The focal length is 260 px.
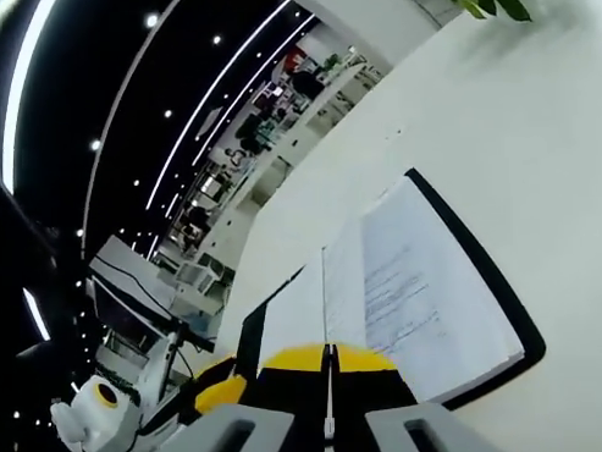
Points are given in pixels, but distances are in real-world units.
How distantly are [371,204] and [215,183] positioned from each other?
5961 millimetres

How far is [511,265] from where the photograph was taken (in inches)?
6.08

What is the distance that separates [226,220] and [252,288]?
2325 millimetres

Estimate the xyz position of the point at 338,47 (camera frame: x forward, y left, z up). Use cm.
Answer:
(537.0, -84.5, 456.4)

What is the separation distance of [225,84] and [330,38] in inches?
113.86

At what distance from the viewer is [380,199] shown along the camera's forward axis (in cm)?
37.3

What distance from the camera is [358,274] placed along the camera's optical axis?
1.018 ft

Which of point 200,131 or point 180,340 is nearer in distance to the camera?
point 180,340

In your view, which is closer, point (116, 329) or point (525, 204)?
point (525, 204)

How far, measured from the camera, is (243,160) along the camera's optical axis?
5.879 m

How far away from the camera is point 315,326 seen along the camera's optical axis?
0.319 meters

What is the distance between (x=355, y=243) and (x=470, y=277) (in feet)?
0.627

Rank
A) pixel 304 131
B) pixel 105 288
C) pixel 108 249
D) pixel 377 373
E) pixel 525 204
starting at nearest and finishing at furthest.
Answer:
pixel 377 373
pixel 525 204
pixel 105 288
pixel 304 131
pixel 108 249

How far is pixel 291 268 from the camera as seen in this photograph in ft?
1.723

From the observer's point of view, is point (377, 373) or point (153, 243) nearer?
point (377, 373)

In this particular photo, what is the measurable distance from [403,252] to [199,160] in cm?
630.6

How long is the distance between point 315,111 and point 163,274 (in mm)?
3280

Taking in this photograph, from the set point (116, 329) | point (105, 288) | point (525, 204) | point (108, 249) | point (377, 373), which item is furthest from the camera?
point (108, 249)

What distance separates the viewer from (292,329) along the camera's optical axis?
0.369 metres

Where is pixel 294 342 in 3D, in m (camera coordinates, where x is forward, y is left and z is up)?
(0.340, 0.011, -0.165)

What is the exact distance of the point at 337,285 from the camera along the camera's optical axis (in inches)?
13.12

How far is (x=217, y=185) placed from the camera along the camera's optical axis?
5.882m

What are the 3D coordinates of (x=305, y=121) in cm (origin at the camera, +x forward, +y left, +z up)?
(232.4, -3.3, 99.6)
